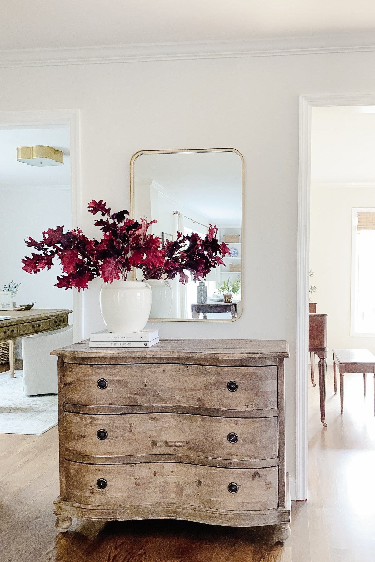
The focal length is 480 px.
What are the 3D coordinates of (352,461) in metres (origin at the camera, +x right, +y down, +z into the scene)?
(1.12, 1.22, 3.28)

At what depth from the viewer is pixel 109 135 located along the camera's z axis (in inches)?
110

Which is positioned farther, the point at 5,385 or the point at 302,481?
the point at 5,385

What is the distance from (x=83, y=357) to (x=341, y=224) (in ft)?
18.3

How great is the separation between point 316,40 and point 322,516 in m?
2.51

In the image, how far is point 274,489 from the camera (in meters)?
2.21

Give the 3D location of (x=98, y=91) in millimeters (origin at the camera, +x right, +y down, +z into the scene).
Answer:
(-517, -1102, 2805)

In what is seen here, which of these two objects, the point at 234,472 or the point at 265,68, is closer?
the point at 234,472

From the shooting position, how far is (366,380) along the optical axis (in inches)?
220

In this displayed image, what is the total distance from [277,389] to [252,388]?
0.40 feet

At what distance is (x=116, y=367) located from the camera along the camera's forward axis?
2262 millimetres

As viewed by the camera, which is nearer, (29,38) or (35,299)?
(29,38)

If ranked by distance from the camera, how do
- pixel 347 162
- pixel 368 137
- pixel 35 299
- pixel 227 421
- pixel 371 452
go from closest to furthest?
1. pixel 227 421
2. pixel 371 452
3. pixel 368 137
4. pixel 347 162
5. pixel 35 299

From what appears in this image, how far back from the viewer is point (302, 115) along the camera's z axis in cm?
264

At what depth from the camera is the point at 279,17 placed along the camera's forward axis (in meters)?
2.38

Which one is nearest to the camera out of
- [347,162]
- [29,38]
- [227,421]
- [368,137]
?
[227,421]

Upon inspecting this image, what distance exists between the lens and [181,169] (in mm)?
2771

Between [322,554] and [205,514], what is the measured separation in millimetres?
548

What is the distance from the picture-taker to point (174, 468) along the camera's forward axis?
2.26 m

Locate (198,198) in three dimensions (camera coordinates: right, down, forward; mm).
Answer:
(61, -469, 2736)

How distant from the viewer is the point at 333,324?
699 centimetres

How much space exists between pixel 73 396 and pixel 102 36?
1893 millimetres

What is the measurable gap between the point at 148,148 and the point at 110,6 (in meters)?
0.74
